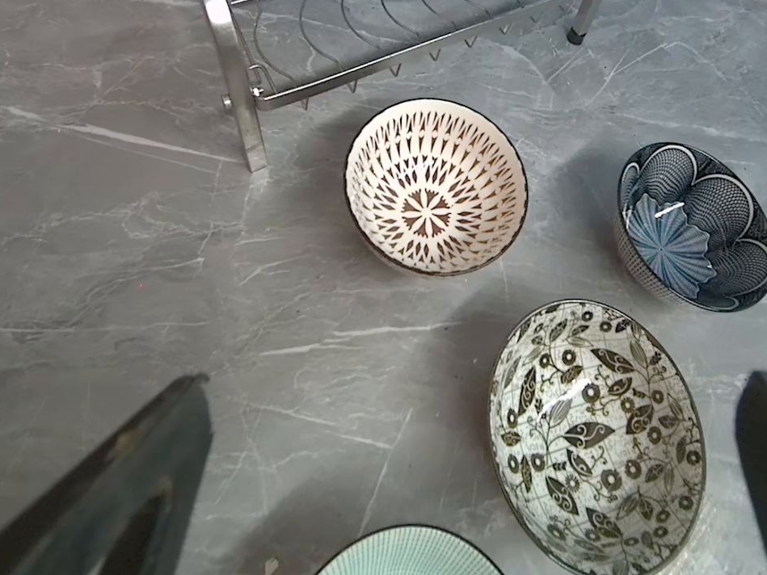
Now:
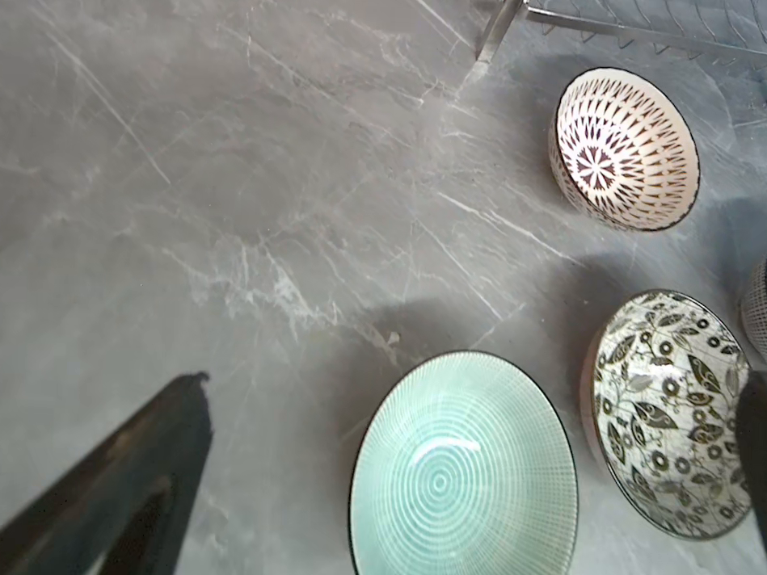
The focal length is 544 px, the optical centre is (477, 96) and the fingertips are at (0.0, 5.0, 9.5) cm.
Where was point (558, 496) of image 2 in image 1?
out of view
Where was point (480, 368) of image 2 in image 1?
[373, 552]
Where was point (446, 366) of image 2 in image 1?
[340, 568]
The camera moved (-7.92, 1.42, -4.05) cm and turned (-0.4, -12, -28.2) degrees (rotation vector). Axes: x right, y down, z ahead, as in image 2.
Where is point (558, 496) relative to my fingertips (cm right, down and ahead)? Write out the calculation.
In image 1: out of view, so can't triangulate
Depth ~ 27.3 cm
Right of the camera ~ 4.1 cm
Down from the camera ~ 18.8 cm
From the fingertips = (right, down, depth) - fingertips = (4.1, 18.8, 27.3) - (0.0, 5.0, 9.5) = (4.1, 13.8, 17.8) cm
Would closing now pinch that exact spot? no
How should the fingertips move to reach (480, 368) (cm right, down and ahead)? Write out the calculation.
In image 1: (373, 552)
Lens distortion: small
Without the rotation = (373, 552) rotated by (0.4, 12, 28.2) degrees = (295, 450)
Shift in x = 295 - 480 = -185 px
Pixels from centre = 295 - 477 = -182 px
Depth = (focal length * move right - pixels from centre * move ahead) / shift = (544 * (-7.92) - (-182) * (-4.05)) / (-185) = (-4308.48 - 737.1) / (-185) = -5045.58 / (-185) = 27.3 cm
Right of the camera ~ 0.2 cm
Down from the camera ~ 12.8 cm
From the fingertips = (right, down, depth) - fingertips = (0.2, 12.8, 27.3) - (0.0, 5.0, 9.5) = (0.2, 7.8, 17.8) cm
Would closing now pinch that exact spot? no
